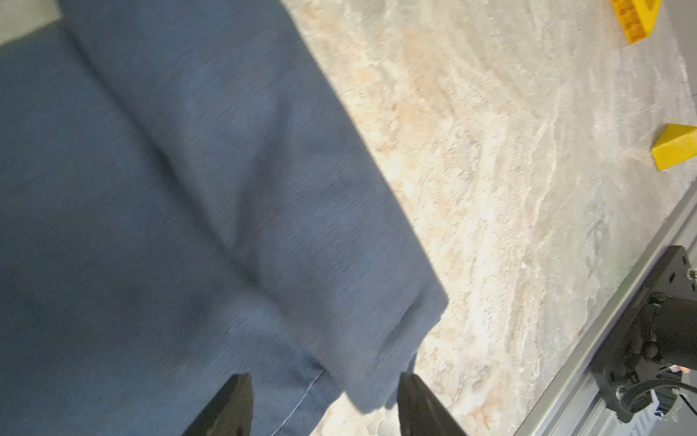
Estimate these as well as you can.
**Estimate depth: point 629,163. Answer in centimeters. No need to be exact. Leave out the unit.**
33

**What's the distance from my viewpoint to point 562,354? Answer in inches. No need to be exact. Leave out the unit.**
11

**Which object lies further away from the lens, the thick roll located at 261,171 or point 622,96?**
point 622,96

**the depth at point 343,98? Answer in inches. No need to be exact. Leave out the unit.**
7

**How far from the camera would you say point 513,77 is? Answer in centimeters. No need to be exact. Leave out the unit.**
25

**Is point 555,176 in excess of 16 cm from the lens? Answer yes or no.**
yes

